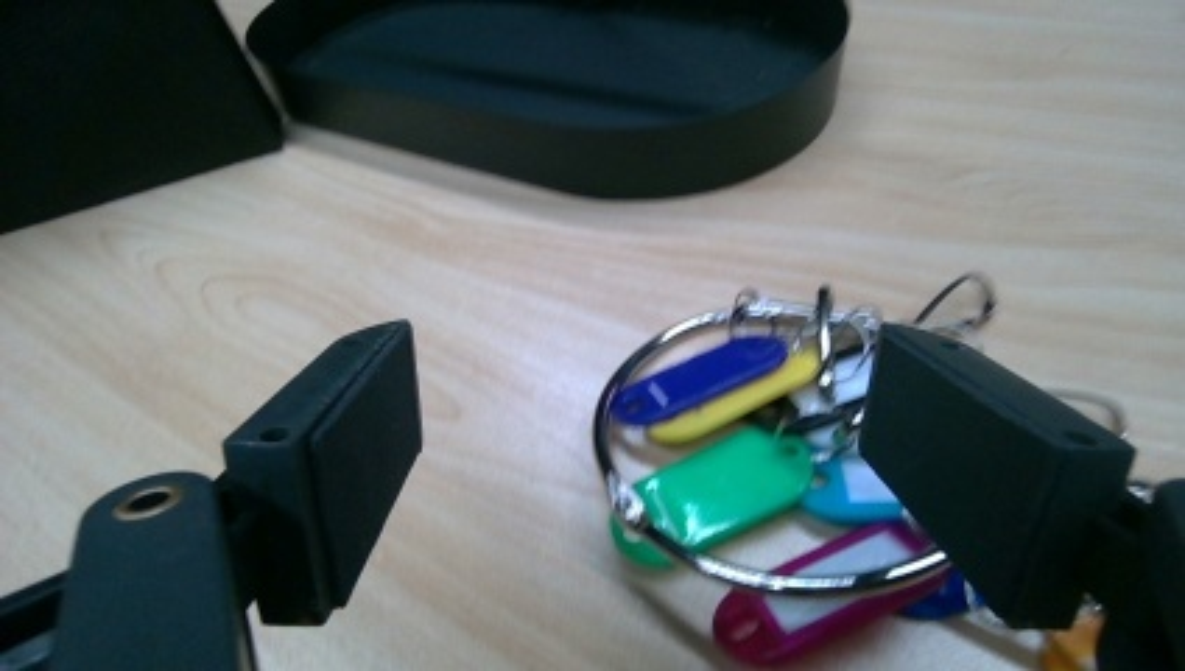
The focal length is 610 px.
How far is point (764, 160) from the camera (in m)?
0.213
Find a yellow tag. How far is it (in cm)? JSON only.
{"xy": [730, 406], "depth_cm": 14.2}
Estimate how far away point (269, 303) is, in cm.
20.8
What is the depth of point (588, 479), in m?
0.149
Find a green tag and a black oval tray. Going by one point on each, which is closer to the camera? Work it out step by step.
Green tag: pixel (725, 487), depth ≈ 13.5 cm
Black oval tray: pixel (593, 99), depth ≈ 26.7 cm
Comparison: 13.5 < 26.7
Closer: green tag
